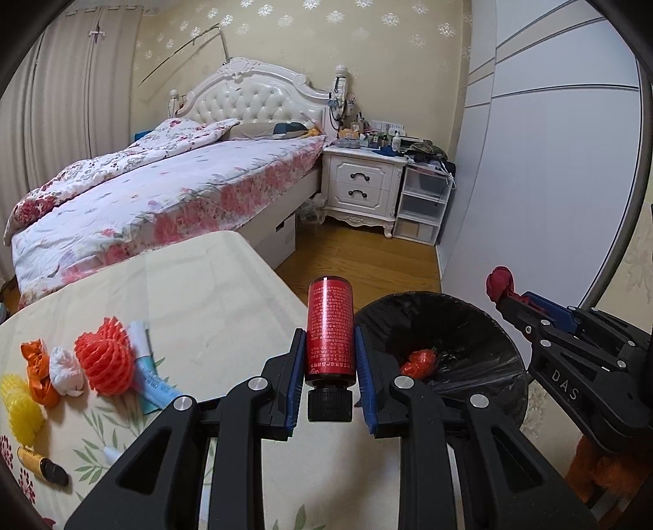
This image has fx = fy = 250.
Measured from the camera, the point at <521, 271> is 505 millimeters away.
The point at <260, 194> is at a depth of 925 millimeters.
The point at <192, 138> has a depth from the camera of 1289 millimeters.
